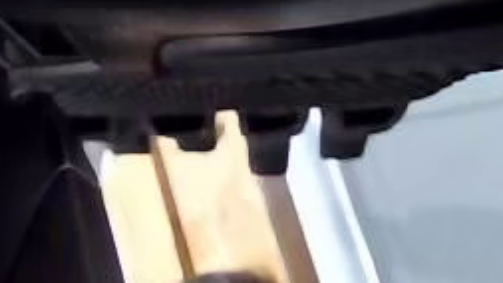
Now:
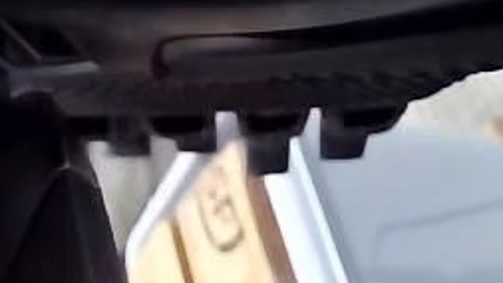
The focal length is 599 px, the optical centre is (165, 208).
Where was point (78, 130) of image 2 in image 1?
on the gripper
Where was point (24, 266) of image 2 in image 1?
on the gripper
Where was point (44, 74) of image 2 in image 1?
on the gripper
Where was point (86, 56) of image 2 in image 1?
on the gripper
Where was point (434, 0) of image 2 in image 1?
on the gripper
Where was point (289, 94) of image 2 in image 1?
on the gripper
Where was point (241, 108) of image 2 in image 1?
on the gripper
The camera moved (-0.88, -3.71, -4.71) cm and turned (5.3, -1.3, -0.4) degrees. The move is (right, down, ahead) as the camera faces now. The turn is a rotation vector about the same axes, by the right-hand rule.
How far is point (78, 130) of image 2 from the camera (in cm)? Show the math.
Match in image 1: it moves with the camera, so can't triangulate
Depth by eye ≈ 8.1 cm
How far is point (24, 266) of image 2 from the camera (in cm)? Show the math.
Match in image 1: it moves with the camera, so can't triangulate
Depth by eye ≈ 6.1 cm
